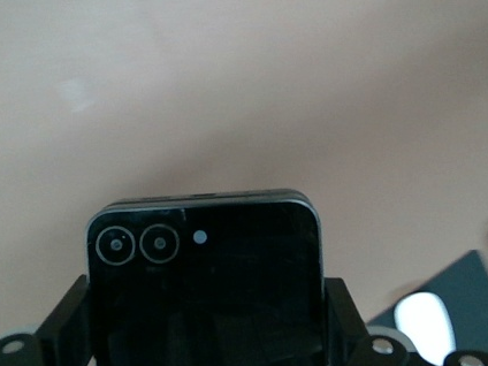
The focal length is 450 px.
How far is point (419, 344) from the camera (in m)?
0.542
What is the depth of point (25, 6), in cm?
41.7
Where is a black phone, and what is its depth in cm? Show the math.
Location: (208, 298)
Opposite edges: (91, 302), (324, 291)
Size in pixels = sqrt((324 - 91)^2 + (302 - 291)^2) = 233 px
Actual size: about 6.9 cm
Depth = focal length * actual size / size in pixels = 450 * 6.9 / 233 = 13.3 cm
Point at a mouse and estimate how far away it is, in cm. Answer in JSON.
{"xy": [421, 314], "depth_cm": 53.8}
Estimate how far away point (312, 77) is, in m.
0.480
